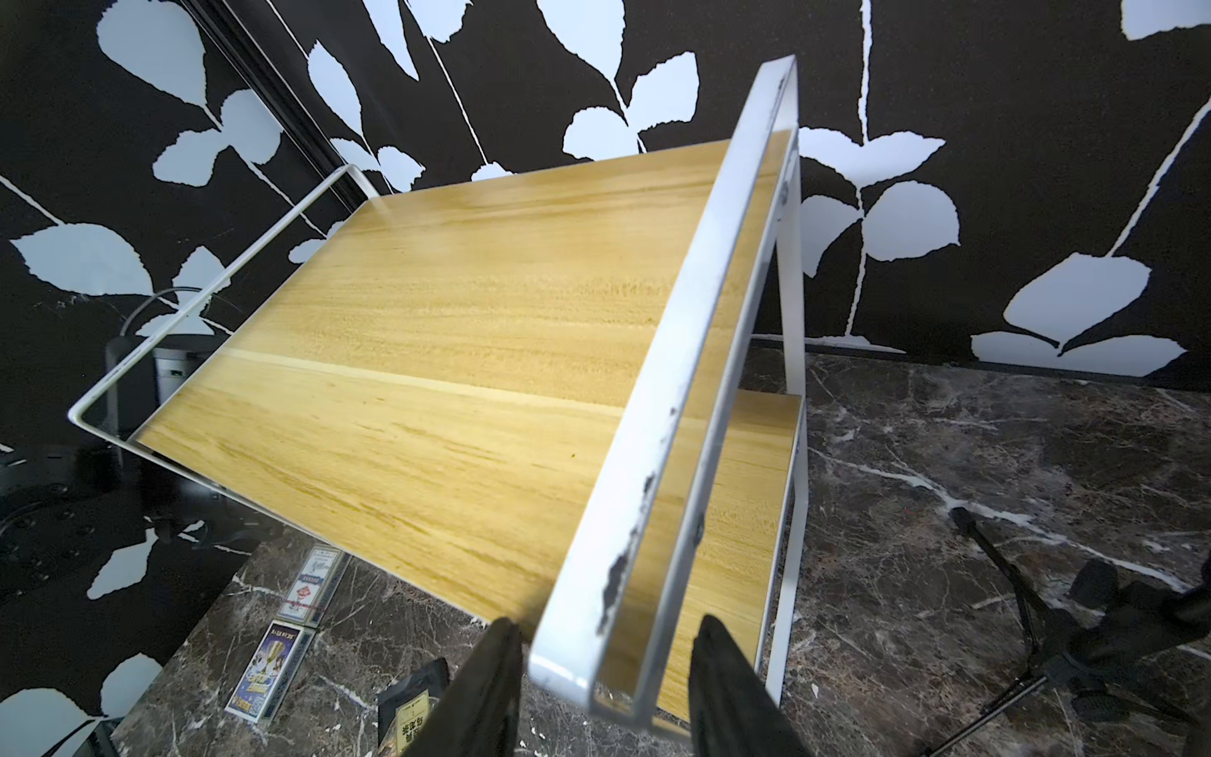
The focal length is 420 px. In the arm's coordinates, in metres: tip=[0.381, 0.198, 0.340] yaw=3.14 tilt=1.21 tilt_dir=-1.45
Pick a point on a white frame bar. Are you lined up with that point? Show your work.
White frame bar: pixel (595, 574)
Where the gripper would land, going straight down: (602, 631)
Error right in the image ≈ 0.010 m
Error up in the image ≈ 0.000 m
Image right, in the arm's axes = (cos(yaw), sin(yaw)) = (cos(3.14), sin(3.14)) = (-1.000, 0.002)
Image up, in the arm's axes = (-sin(yaw), cos(yaw)) = (-0.002, -1.000)
Move = error right × image right + error up × image up = 0.010 × (-1.000, 0.002) + 0.000 × (-0.002, -1.000) = (-0.010, 0.000) m
New position = tip + move = (0.381, 0.198) + (-0.010, 0.000) = (0.371, 0.198) m
Distance to move = √((-0.010)² + 0.000²) = 0.010 m
Lined up (within 0.02 m)? 0.010 < 0.02, so yes
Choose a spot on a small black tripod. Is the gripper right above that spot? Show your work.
Small black tripod: pixel (1078, 658)
Where the gripper would land, going straight down: (602, 631)
Error right in the image ≈ 0.203 m
Error up in the image ≈ 0.029 m (measured parallel to the ground, though from here the point appears below the landing spot)
Image right, in the arm's axes = (cos(yaw), sin(yaw)) = (cos(3.14), sin(3.14)) = (-1.000, 0.002)
Image up, in the arm's axes = (-sin(yaw), cos(yaw)) = (-0.002, -1.000)
Move = error right × image right + error up × image up = 0.203 × (-1.000, 0.002) + 0.029 × (-0.002, -1.000) = (-0.203, -0.029) m
New position = tip + move = (0.381, 0.198) + (-0.203, -0.029) = (0.178, 0.169) m
Distance to move = √((-0.203)² + (-0.029)²) = 0.205 m
Lined up (within 0.02 m)? 0.205 ≥ 0.02, so no
